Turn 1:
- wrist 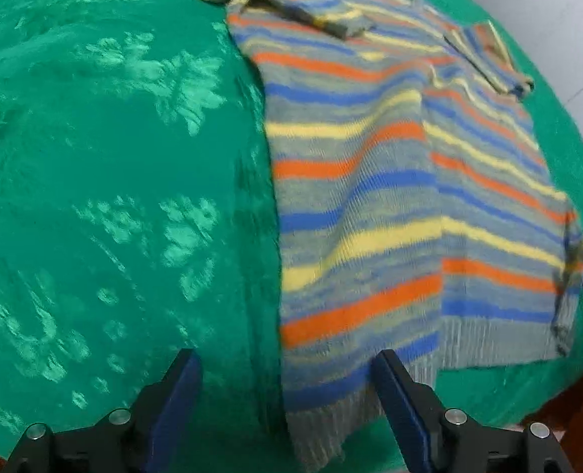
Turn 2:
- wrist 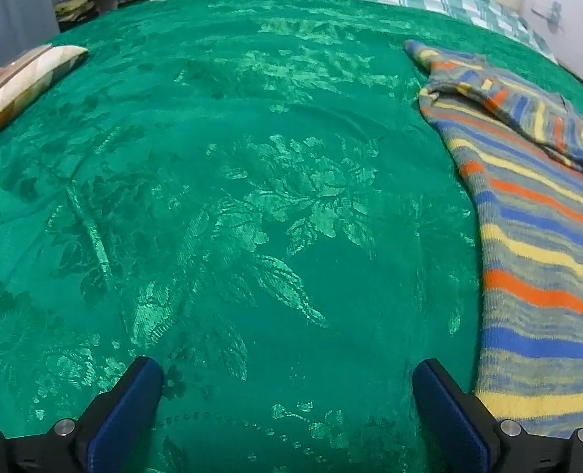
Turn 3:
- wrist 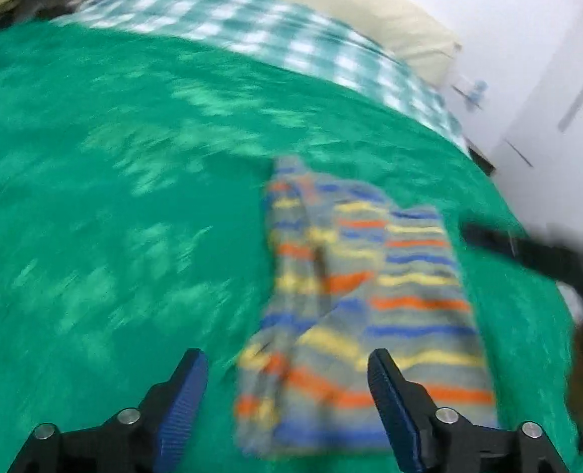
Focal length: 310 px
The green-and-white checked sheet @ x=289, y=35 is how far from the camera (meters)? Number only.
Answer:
0.942
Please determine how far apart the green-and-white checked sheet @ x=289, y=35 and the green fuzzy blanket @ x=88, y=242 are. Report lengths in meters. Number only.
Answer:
1.062
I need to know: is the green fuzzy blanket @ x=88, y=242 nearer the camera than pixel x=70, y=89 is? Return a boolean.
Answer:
True
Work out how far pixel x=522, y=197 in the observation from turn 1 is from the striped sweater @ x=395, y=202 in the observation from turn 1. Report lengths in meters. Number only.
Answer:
0.166
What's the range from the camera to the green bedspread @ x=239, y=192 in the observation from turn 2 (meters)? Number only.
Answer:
0.157
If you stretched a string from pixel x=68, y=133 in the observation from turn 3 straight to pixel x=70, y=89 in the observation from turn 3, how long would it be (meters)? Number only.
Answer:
0.131
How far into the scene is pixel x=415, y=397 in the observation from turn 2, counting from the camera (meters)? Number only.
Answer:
0.099
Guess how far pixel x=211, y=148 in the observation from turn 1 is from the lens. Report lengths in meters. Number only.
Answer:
0.153
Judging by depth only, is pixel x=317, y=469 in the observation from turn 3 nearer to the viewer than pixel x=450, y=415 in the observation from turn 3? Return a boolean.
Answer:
False
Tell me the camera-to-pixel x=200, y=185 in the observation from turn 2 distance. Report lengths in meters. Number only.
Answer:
0.159
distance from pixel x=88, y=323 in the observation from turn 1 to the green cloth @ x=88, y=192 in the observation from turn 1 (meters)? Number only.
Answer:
0.063
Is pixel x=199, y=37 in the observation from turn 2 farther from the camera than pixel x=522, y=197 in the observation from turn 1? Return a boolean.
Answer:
True
